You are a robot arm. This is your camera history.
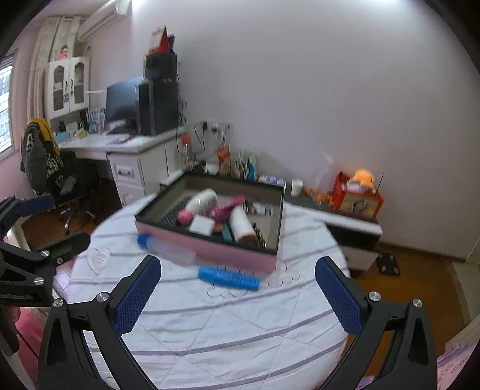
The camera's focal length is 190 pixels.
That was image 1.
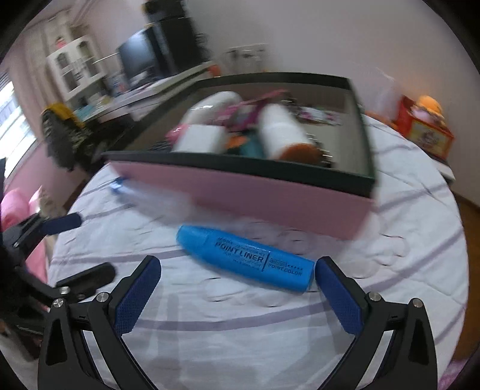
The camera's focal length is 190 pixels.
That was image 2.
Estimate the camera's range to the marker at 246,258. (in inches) ~4.5 inches
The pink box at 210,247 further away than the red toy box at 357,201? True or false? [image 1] false
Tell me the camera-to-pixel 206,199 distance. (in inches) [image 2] ~6.4 inches
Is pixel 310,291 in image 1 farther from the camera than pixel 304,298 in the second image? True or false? true
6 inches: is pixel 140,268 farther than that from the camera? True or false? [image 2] false
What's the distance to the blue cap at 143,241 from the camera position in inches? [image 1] ~12.8 inches
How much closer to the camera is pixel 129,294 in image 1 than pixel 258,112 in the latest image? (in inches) 4.4 inches
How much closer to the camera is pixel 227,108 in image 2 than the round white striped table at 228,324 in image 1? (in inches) 1.8 inches
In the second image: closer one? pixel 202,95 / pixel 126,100 pixel 202,95
